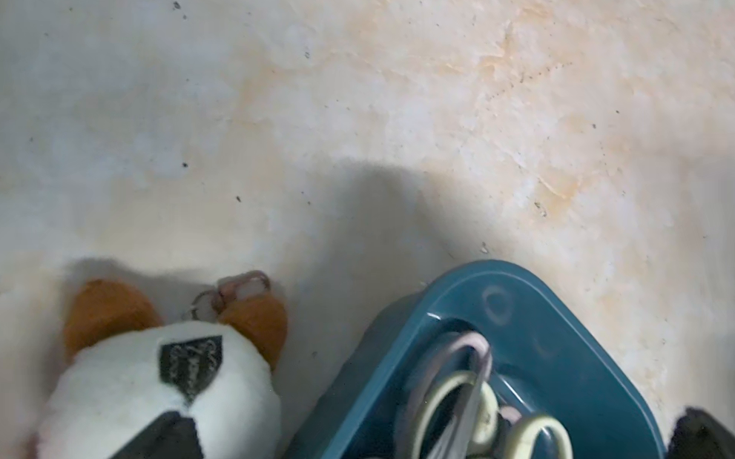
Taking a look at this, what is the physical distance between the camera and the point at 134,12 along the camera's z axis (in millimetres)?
226

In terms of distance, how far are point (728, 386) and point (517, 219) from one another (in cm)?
23.0

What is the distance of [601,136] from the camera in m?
0.35

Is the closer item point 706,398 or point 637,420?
point 637,420

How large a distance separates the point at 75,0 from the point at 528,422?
25.8 cm

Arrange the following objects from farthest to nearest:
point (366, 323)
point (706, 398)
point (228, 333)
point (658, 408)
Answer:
1. point (706, 398)
2. point (658, 408)
3. point (366, 323)
4. point (228, 333)

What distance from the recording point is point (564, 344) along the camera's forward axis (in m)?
0.23

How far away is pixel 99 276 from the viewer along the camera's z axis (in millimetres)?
208

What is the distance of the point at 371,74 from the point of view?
27.0 centimetres

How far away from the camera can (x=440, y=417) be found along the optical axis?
0.771 feet

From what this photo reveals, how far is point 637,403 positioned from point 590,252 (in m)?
0.12

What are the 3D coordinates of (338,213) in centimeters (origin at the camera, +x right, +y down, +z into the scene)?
(-1.3, -0.9, 25.2)

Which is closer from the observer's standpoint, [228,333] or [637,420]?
[228,333]

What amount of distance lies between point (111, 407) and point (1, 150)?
0.325 ft

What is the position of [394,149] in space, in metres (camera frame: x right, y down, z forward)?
(0.016, -0.042, 0.270)

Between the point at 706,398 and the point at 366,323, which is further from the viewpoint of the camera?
the point at 706,398

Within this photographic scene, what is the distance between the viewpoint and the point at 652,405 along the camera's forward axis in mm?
324

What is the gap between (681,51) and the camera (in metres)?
0.42

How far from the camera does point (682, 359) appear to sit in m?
0.34

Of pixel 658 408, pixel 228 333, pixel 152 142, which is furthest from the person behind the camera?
pixel 658 408

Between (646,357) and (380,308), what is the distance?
20.3cm

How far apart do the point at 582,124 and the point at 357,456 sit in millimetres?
253

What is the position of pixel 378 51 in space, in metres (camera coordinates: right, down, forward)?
(0.007, -0.095, 0.275)
